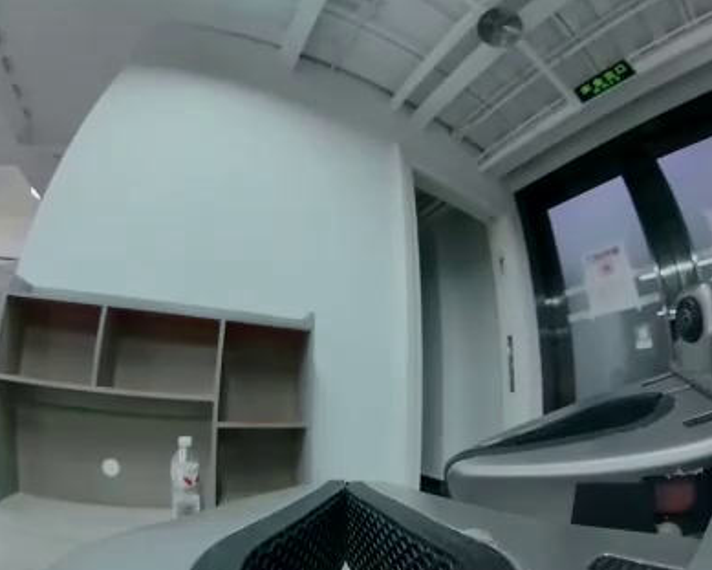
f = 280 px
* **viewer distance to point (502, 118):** 1.74 meters
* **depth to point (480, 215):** 1.91 meters
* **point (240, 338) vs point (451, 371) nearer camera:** point (240, 338)
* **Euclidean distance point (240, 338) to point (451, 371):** 1.71 meters
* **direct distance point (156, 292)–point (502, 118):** 2.24 meters
